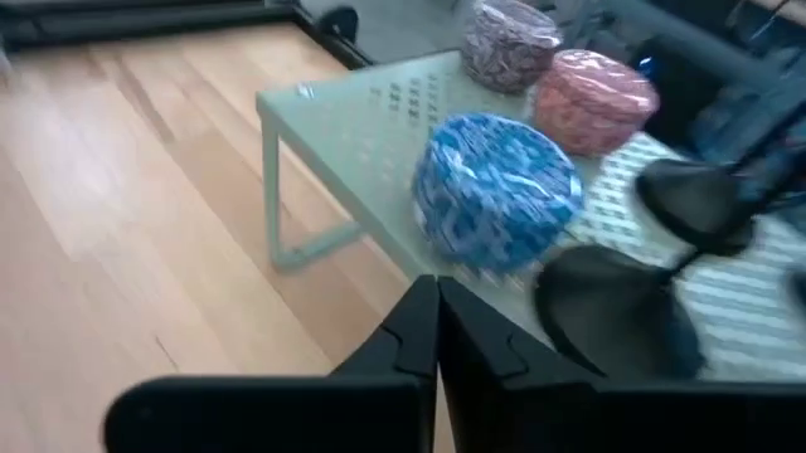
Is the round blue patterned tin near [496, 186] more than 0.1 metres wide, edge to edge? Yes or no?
No
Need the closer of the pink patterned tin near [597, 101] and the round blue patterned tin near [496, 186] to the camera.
round blue patterned tin
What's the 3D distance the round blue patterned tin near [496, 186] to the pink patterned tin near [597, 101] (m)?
0.115
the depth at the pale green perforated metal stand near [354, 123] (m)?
0.206
